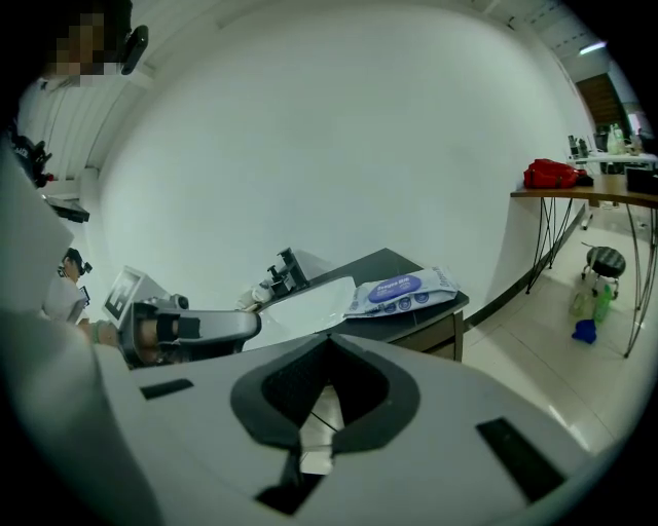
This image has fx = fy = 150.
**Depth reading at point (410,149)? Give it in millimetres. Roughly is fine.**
563mm.

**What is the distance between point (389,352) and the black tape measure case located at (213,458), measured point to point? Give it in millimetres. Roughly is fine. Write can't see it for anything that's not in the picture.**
can't see it

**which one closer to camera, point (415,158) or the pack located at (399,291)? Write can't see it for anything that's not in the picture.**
The pack located at (399,291).

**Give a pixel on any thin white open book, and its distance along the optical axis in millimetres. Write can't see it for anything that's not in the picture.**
can't see it

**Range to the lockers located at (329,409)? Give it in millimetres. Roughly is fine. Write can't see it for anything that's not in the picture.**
can't see it

